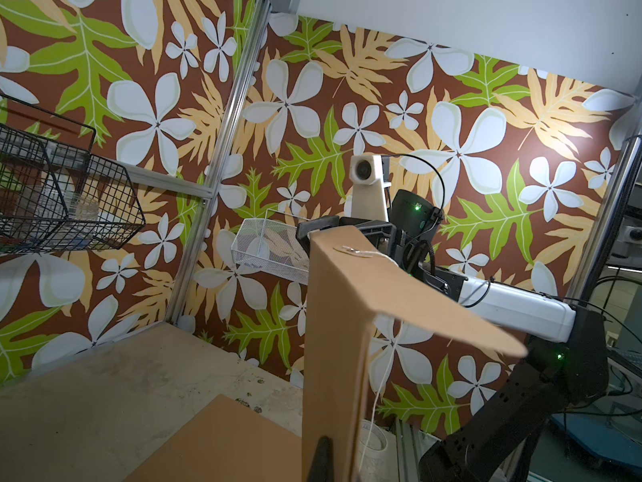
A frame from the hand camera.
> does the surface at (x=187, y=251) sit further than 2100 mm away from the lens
No.
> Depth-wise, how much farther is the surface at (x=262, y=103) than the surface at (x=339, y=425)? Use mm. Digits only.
725
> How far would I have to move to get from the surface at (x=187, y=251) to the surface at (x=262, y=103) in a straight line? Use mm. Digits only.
475
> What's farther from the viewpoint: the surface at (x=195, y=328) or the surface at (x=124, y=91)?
surface at (x=195, y=328)
